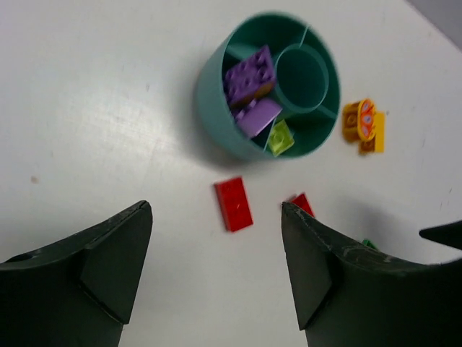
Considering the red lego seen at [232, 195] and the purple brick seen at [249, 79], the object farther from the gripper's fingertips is the red lego.
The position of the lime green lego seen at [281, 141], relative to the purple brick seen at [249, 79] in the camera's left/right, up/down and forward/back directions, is 4.5cm to the right, 4.5cm down and 8.2cm forward.
